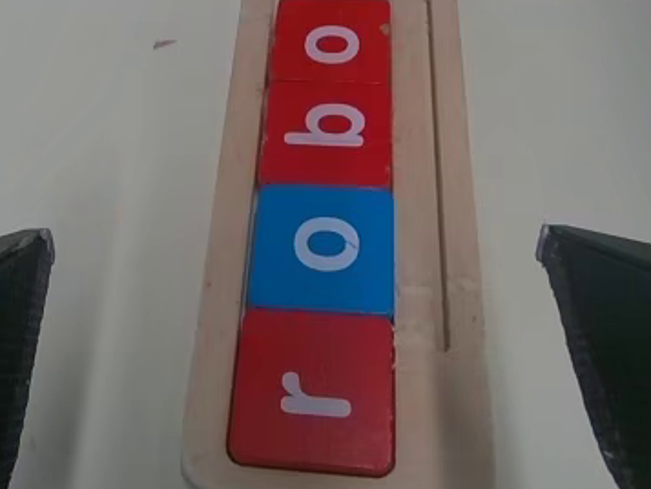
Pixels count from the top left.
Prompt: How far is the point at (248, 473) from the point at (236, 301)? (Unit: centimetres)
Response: 3.6 cm

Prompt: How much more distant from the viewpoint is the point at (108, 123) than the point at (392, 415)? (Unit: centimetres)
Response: 4.4 cm

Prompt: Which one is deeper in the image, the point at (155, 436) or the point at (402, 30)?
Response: the point at (402, 30)

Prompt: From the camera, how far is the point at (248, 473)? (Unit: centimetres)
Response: 14.2 cm

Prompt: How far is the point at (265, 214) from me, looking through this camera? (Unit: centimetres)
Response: 16.3 cm

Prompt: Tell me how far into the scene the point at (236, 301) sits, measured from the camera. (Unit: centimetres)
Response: 15.8 cm

